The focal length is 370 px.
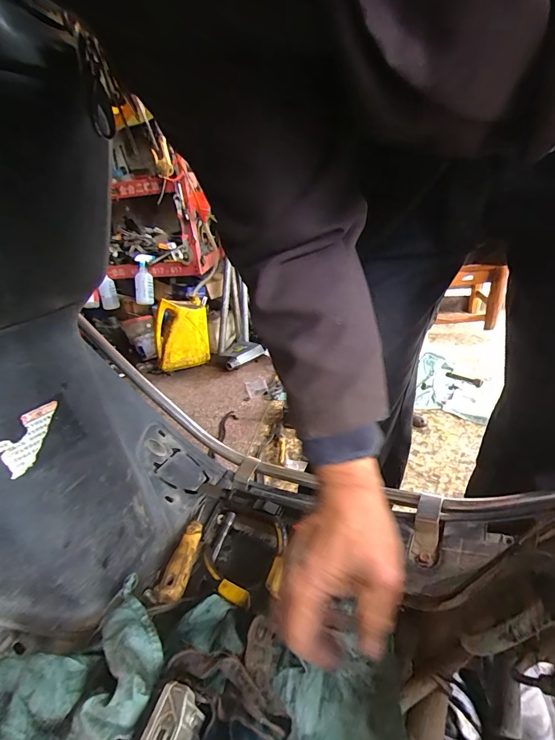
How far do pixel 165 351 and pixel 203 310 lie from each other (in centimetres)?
25.1

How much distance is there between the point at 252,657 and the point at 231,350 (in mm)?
1505

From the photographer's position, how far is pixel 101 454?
39.6 cm

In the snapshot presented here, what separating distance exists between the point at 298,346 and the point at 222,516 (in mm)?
298

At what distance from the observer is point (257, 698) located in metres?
0.273

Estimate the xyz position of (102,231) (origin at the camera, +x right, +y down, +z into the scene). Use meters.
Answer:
(-0.172, -0.136, 0.362)

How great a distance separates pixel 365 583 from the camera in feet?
0.788

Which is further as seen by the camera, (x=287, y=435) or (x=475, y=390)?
(x=475, y=390)

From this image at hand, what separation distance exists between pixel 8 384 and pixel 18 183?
17.0 cm

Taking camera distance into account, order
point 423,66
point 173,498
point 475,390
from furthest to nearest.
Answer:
1. point 475,390
2. point 173,498
3. point 423,66

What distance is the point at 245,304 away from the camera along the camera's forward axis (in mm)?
1867

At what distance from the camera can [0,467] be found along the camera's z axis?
322 millimetres

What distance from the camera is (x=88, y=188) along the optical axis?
31.5 cm

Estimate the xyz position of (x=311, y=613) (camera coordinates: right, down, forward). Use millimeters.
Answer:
(22, 156, 235)

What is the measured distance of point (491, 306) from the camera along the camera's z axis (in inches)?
69.12

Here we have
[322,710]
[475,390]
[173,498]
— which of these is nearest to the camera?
[322,710]

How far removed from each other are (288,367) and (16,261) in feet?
0.777

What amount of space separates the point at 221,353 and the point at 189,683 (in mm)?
1522

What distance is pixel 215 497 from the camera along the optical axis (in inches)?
20.25

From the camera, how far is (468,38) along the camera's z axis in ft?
0.444

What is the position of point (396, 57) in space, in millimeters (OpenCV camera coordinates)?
(47, -124, 146)

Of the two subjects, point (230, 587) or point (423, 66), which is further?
point (230, 587)

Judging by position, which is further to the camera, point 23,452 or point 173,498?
point 173,498
